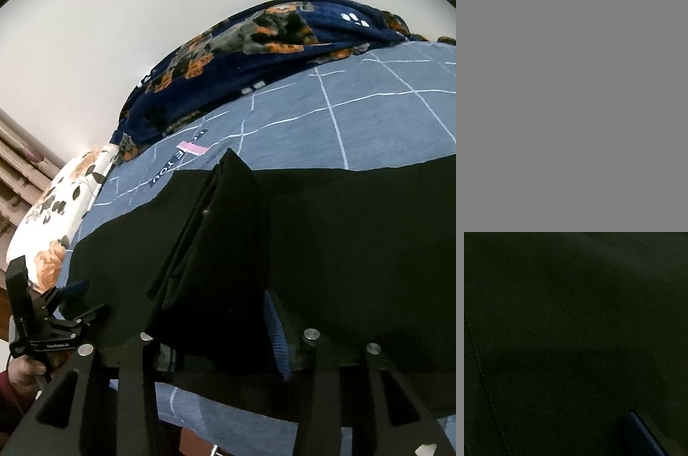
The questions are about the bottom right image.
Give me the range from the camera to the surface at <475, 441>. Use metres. 0.093m.
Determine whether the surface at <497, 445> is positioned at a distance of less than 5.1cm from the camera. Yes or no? No.
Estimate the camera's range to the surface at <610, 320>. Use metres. 0.131m.
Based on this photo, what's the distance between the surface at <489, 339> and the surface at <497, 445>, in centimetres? 4.7cm.
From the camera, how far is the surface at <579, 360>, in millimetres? 118mm.
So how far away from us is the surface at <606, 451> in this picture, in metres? 0.106m.
